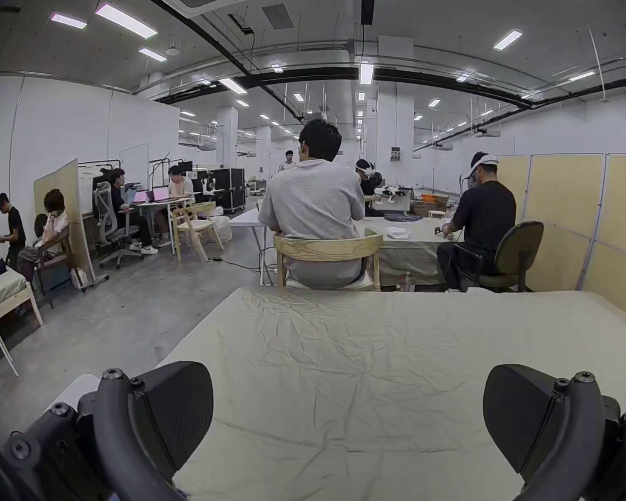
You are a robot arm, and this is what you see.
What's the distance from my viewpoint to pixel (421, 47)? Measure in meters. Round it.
Around 4.93 meters
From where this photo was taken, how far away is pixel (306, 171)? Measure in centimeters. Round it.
Around 103 centimeters
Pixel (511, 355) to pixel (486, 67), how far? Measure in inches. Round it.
Around 338 inches
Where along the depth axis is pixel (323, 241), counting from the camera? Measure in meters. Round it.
Around 1.00 meters
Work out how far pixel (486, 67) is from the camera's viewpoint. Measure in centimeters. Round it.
Around 464 centimeters
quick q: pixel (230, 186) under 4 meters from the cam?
No
